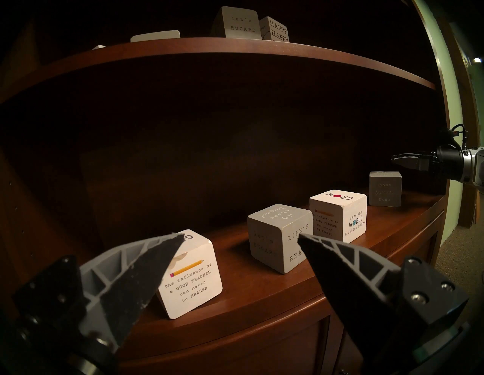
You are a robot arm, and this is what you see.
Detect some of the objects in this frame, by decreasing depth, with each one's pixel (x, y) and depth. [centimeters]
- gray cube block: [385, 188], 40.6 cm
- white cube block: [270, 29], 33.3 cm
- white cube block: [229, 22], 29.5 cm
- white cube block: [337, 215], 29.1 cm
- white cube block: [274, 231], 25.4 cm
- white cube block: [192, 278], 20.9 cm

